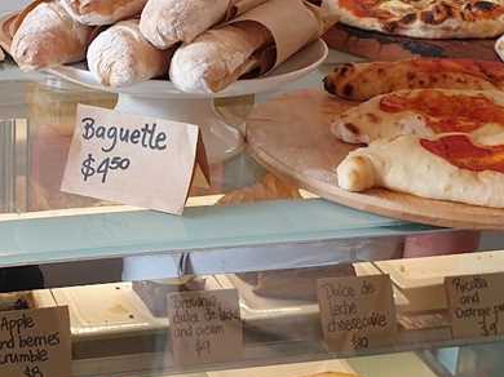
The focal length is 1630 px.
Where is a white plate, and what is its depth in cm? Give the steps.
Location: (237, 88)
Endpoints: (51, 72), (327, 54)
Size in pixels = sqrt((327 - 51)^2 + (72 - 54)^2) = 277 px
Actual size ≈ 25.8 cm
Depth = focal length * actual size / size in pixels = 1630 * 25.8 / 277 = 151.8 cm
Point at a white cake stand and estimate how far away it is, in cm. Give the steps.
Location: (198, 103)
Endpoints: (48, 72), (327, 54)
Size in pixels = sqrt((327 - 48)^2 + (72 - 54)^2) = 280 px
Actual size ≈ 26.7 cm
Depth = focal length * actual size / size in pixels = 1630 * 26.7 / 280 = 155.4 cm
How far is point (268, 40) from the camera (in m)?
1.51
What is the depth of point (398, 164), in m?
1.44
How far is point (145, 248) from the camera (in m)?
1.37
